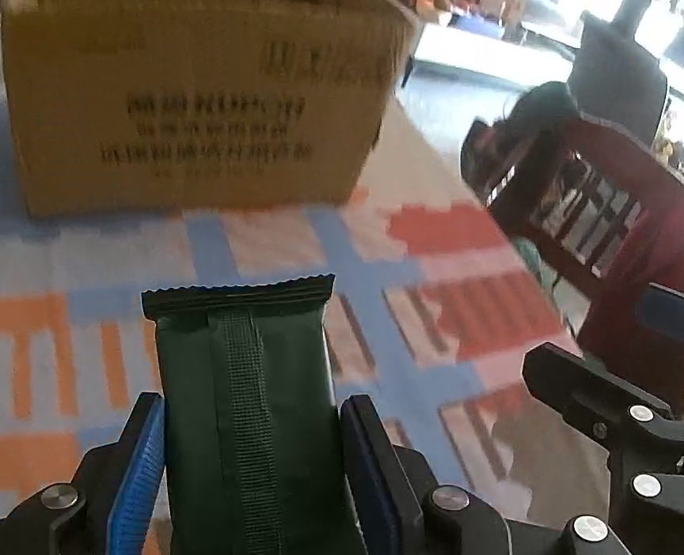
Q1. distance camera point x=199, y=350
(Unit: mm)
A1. approx. 120 mm

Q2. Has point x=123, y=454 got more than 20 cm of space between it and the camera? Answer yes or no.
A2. no

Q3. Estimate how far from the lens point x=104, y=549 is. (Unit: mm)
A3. approx. 60 mm

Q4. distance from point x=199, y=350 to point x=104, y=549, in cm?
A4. approx. 6.4 cm

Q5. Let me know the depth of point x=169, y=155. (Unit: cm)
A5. approx. 27.0 cm

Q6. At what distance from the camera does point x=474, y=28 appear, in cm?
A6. approx. 218.6 cm

